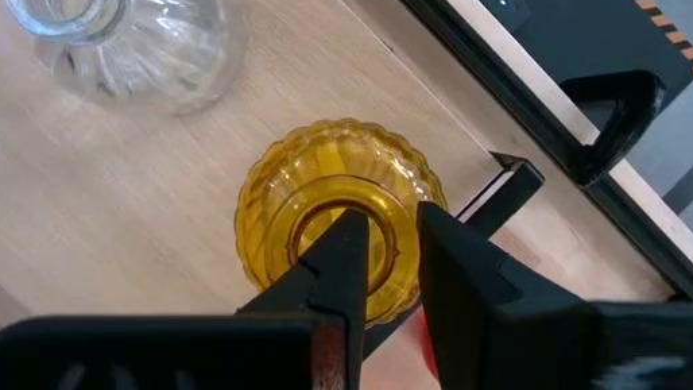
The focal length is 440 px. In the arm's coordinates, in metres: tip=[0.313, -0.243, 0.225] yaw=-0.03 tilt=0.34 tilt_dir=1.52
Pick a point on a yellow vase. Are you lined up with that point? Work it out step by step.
Yellow vase: pixel (343, 165)
Where the gripper would land: (392, 222)
Gap right in the picture ~ -0.012 m
Gap up in the picture ~ 0.014 m
Picture right, in the arm's axes = (cos(yaw), sin(yaw)) = (cos(-0.03), sin(-0.03)) = (1.000, -0.030)
Picture up, in the arm's axes = (-sin(yaw), cos(yaw)) = (0.030, 1.000)
Move = gap right * picture right + gap up * picture up = -0.012 * (1.000, -0.030) + 0.014 * (0.030, 1.000) = (-0.012, 0.014) m
New position = tip + move = (0.313, -0.243) + (-0.012, 0.014) = (0.301, -0.229) m
Length of the move = sqrt((-0.012)**2 + 0.014**2) = 0.018 m
Lined up (within 0.02 m)? 0.018 < 0.02, so yes
